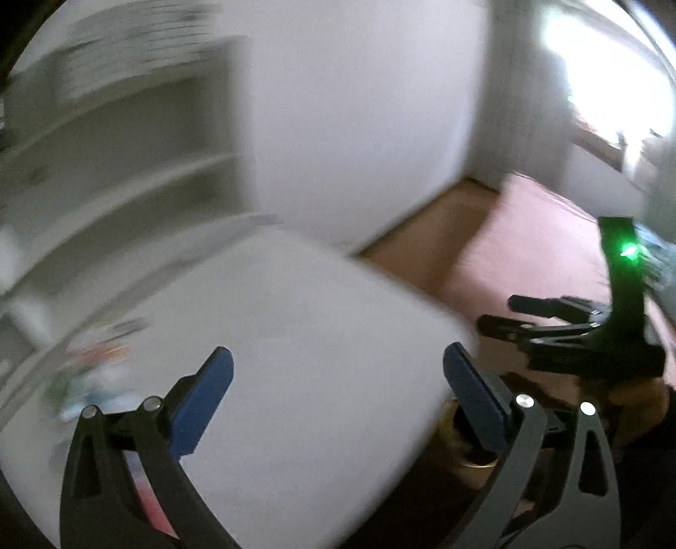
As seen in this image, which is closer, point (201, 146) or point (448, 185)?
point (201, 146)

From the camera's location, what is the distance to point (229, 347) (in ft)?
0.84

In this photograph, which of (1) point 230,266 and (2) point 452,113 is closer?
(1) point 230,266

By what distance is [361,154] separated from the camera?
94.4cm

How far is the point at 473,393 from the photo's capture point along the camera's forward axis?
0.08m

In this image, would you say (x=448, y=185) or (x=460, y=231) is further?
(x=448, y=185)

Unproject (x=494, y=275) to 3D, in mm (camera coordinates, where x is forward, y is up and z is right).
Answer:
(710, 7, 489)

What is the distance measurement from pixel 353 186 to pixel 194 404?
1.04 m

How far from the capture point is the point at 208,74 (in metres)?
0.32

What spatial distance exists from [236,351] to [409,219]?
169.2 centimetres

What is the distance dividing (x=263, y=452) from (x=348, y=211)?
100.4 centimetres

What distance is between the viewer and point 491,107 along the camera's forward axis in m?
1.84

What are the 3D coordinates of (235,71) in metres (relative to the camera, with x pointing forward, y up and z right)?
(0.284, 0.321, -0.160)

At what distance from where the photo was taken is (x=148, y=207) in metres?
0.41

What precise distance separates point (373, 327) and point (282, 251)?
17.9 centimetres

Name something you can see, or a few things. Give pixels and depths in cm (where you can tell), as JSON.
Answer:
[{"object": "white worktop", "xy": [296, 338], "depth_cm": 27.3}, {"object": "bin", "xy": [477, 462]}]

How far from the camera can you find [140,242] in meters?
0.38

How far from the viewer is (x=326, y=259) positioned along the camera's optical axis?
0.37 metres
